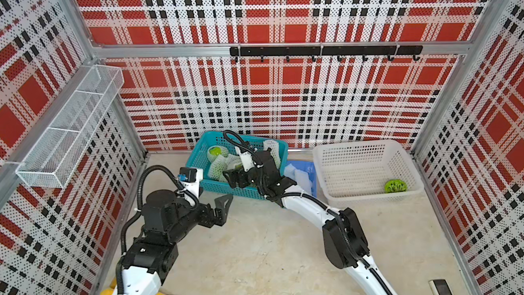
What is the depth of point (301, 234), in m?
1.00
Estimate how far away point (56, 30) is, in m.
0.79
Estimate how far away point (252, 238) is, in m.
0.98
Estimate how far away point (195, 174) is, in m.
0.66
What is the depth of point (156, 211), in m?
0.55
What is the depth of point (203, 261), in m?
0.93
